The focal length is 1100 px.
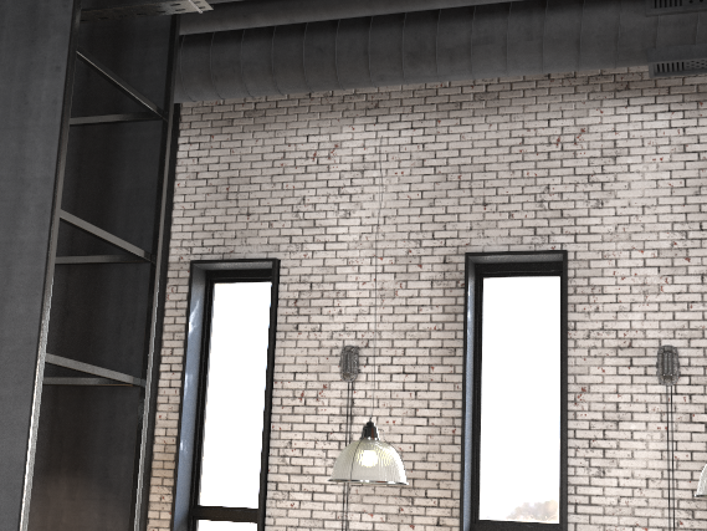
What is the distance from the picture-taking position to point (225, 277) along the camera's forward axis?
9730 millimetres

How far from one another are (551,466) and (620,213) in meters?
2.04

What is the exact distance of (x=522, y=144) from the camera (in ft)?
29.5

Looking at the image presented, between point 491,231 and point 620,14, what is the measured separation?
225 centimetres

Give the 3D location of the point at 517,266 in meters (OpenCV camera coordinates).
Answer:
(1.33, 0.01, 8.98)

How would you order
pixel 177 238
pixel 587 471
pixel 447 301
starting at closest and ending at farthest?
pixel 587 471 → pixel 447 301 → pixel 177 238

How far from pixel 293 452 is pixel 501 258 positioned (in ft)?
7.53

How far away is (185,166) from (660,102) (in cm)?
409

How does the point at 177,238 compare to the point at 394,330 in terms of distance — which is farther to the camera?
the point at 177,238

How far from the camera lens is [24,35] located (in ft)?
16.0

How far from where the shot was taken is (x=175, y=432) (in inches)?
366

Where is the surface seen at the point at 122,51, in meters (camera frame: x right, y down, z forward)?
(-1.24, -1.15, 5.89)

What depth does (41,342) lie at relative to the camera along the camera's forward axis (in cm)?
450

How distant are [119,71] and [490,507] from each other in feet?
15.4

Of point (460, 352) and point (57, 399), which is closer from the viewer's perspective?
point (57, 399)

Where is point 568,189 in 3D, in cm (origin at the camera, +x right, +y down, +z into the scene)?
(170, -60, 877)

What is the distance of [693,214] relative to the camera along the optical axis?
27.7ft

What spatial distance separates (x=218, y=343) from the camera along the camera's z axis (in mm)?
9699

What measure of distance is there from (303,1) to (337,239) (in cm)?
251

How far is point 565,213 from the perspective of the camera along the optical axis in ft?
28.7

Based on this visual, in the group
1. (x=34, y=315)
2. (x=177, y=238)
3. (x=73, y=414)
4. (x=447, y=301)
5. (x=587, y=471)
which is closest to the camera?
(x=34, y=315)

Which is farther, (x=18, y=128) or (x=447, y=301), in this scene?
(x=447, y=301)

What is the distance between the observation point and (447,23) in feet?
24.7
